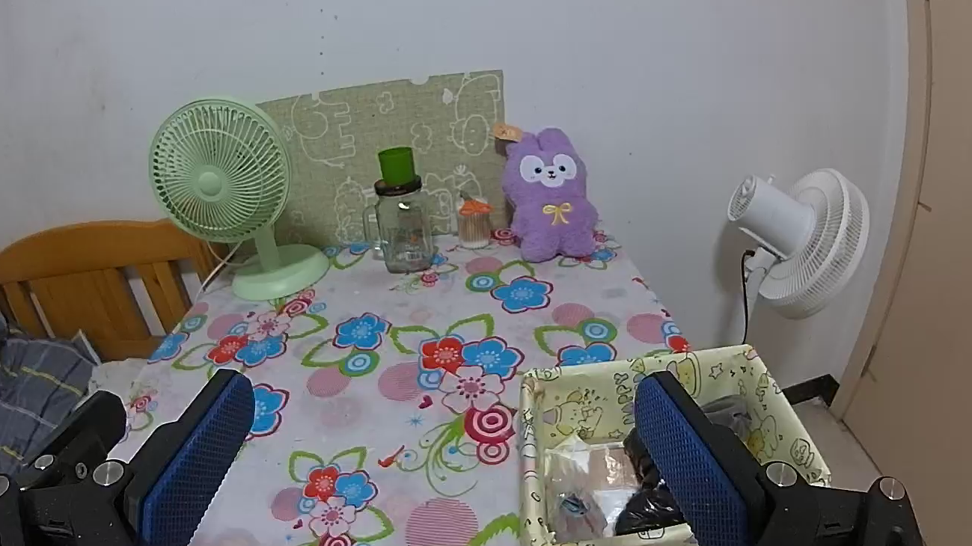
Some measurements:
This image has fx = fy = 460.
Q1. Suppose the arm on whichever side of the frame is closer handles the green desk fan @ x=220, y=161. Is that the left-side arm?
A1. Yes.

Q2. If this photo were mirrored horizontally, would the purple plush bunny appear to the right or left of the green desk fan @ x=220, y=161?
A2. Left.

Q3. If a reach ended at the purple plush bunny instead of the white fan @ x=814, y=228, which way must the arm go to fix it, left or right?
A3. Right.

